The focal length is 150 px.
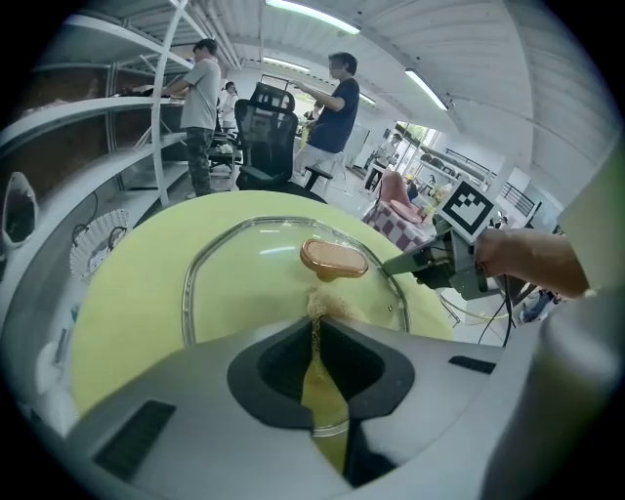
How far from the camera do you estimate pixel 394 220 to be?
80.7 centimetres

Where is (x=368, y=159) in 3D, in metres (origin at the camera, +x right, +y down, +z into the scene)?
(2.063, -3.218, 4.842)

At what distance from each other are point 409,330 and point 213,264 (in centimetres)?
28.1

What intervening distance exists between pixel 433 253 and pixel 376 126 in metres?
6.09

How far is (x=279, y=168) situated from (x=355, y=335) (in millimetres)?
1235

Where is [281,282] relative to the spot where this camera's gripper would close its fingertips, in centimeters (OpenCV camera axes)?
(-4.8, -0.6, 7.3)

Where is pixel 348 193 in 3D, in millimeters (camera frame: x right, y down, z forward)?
(796, -1189, 3204)

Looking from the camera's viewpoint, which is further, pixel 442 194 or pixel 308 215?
pixel 442 194

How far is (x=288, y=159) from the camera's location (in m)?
1.09

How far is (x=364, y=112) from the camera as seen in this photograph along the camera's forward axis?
3.88m

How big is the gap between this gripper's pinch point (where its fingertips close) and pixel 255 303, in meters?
0.08

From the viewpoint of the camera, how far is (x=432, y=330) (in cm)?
19.7

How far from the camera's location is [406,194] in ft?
3.82

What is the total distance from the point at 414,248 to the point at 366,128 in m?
6.04

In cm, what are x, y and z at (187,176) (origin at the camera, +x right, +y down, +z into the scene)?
(-188.0, -104.1, 167.6)

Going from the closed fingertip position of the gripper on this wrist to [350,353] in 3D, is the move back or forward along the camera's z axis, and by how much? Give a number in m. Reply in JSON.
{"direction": "back", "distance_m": 0.042}

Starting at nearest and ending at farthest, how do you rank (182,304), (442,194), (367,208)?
(182,304), (442,194), (367,208)

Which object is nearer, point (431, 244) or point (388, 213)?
point (431, 244)

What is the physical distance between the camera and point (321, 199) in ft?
3.60

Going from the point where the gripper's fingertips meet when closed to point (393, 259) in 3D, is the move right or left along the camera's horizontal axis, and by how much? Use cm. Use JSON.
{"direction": "right", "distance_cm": 12.8}

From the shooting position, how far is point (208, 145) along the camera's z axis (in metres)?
0.99

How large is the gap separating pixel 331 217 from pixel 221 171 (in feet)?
8.55

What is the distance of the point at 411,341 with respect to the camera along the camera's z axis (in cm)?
5.7

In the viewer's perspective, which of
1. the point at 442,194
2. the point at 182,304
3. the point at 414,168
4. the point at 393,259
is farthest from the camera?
the point at 414,168

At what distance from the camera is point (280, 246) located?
0.750 feet

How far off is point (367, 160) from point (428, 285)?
19.681ft

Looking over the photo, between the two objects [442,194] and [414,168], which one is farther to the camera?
[414,168]
